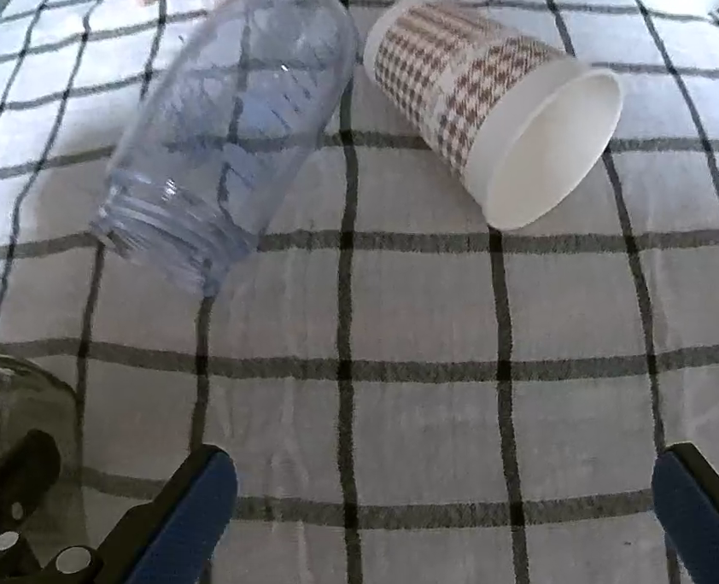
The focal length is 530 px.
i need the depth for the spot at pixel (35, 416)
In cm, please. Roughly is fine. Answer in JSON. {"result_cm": 17}
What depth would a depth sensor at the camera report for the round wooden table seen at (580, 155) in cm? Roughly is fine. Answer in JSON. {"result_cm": null}
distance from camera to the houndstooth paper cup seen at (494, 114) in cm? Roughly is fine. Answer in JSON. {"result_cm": 16}
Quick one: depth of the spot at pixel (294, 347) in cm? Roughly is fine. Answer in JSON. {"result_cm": 20}
